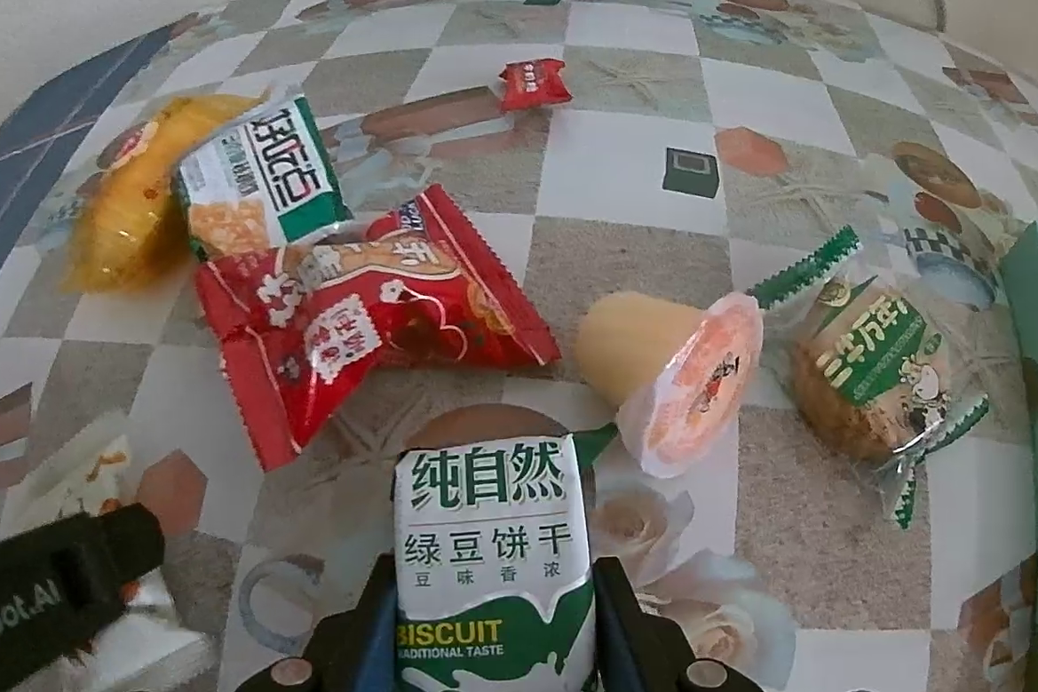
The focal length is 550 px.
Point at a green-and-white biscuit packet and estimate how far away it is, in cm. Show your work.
Pixel: (494, 582)
Endpoints: (396, 594), (594, 587)
Apparent size = √((594 − 396)² + (594 − 587)²) = 198 px
True size ≈ 3.9 cm
Distance from the camera = focal length × true size / apparent size = 550 × 3.9 / 198 = 10.8 cm
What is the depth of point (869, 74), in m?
0.198
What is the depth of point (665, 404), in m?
0.111
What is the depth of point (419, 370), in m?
0.156
